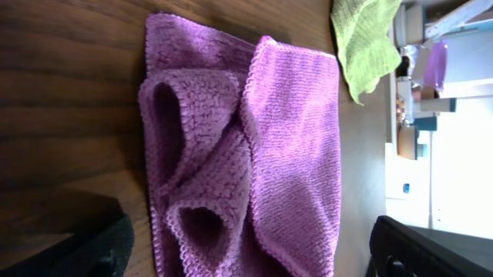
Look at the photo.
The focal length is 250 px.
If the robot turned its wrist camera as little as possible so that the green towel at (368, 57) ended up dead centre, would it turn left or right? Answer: right
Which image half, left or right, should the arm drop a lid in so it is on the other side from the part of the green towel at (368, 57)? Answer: left
